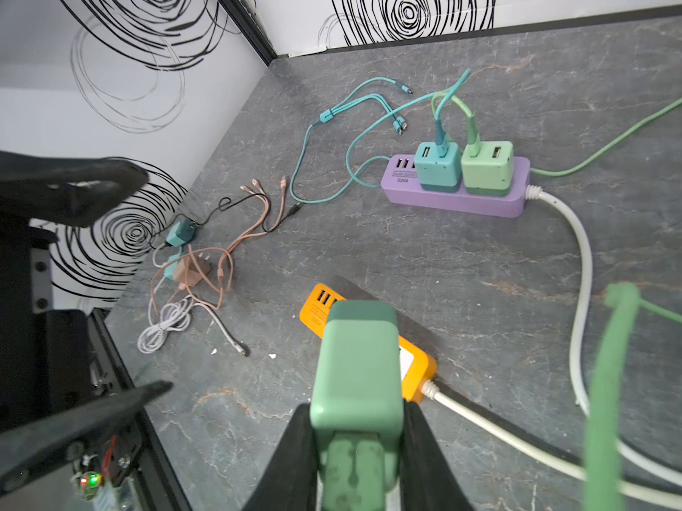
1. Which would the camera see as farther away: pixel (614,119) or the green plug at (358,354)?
pixel (614,119)
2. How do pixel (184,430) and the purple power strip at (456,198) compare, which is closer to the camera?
purple power strip at (456,198)
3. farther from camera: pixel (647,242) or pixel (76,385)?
pixel (647,242)
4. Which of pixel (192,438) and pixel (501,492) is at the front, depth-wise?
pixel (501,492)
